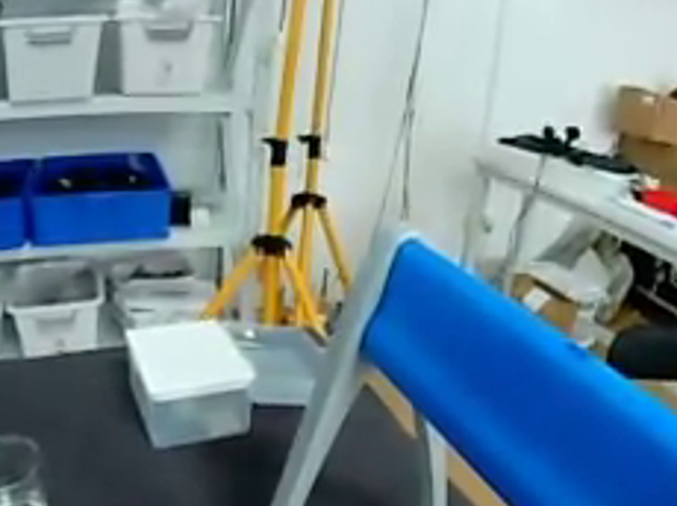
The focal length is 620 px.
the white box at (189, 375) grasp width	11.2 centimetres
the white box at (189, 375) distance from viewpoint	57.6 centimetres
